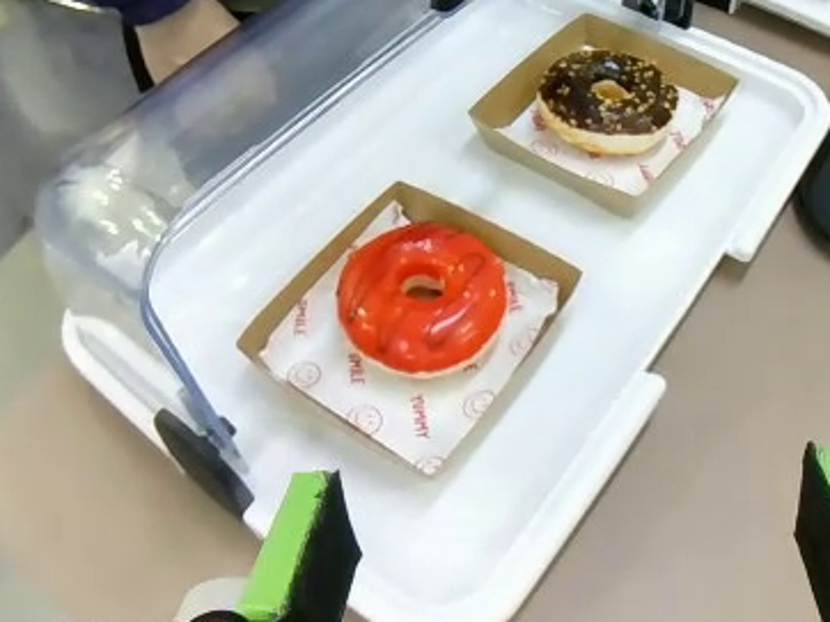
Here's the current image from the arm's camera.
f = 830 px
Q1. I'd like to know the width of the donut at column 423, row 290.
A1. 89 mm

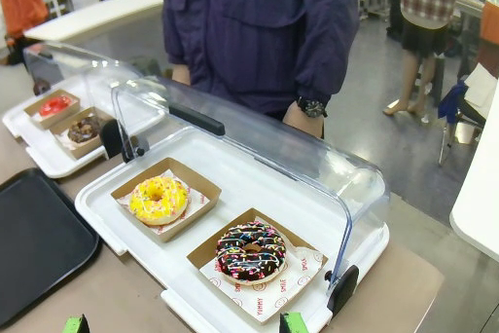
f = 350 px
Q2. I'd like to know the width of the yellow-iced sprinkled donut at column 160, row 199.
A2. 92 mm

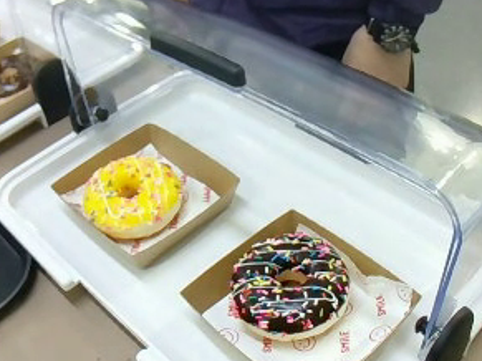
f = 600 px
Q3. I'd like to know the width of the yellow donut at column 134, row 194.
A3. 92 mm

